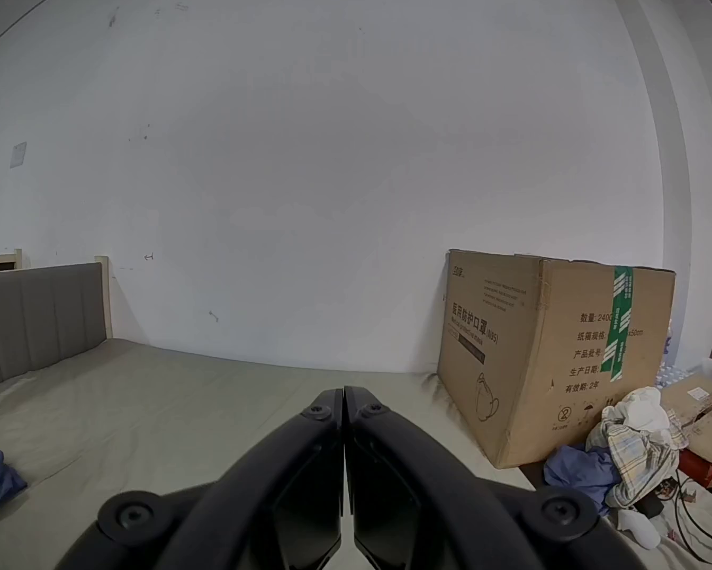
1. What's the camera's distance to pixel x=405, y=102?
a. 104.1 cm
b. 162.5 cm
a
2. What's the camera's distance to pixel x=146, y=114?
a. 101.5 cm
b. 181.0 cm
a
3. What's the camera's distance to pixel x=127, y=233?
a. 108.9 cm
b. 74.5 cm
a
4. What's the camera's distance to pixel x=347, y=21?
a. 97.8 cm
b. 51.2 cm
a
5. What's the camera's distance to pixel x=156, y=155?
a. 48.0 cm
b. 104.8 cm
b
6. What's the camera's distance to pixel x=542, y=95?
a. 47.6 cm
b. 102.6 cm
b
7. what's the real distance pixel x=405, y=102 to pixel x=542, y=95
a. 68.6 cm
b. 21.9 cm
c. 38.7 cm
a
